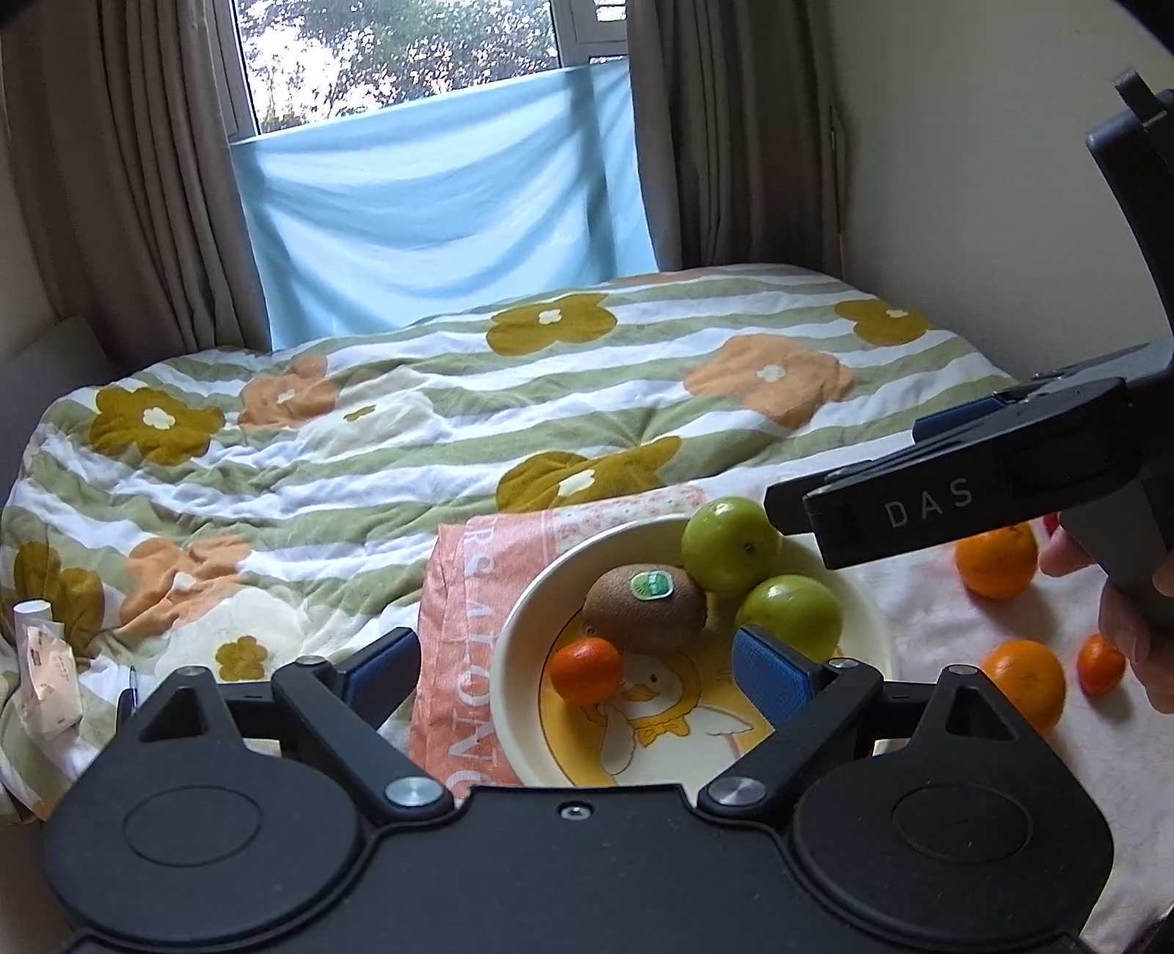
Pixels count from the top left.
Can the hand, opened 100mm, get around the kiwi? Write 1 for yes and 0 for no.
1
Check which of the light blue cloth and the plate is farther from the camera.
The light blue cloth
